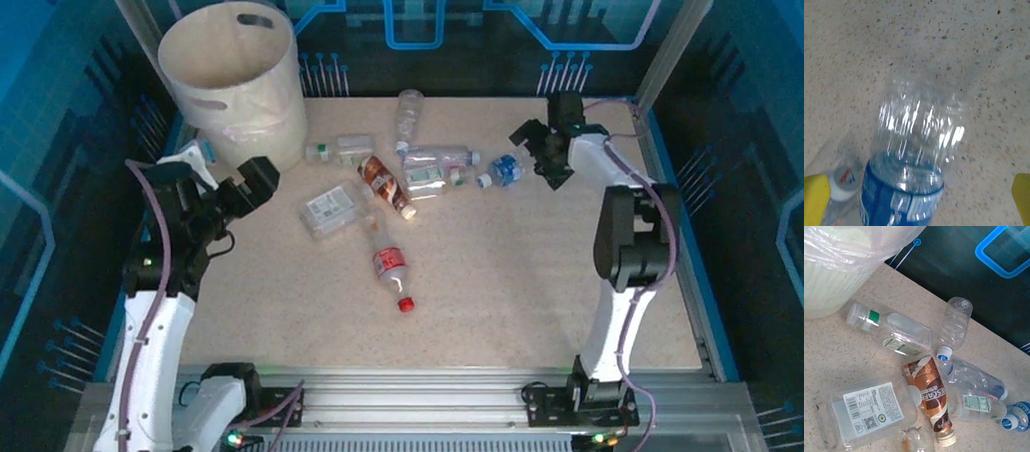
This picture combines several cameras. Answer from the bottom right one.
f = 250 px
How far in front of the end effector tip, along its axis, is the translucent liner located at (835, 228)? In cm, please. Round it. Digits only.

19

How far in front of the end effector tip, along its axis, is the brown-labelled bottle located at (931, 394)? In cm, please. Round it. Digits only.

27

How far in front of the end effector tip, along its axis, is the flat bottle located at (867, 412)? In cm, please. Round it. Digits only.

19

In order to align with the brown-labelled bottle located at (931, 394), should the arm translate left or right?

right

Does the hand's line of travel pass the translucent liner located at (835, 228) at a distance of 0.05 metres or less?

no

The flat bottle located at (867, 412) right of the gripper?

no

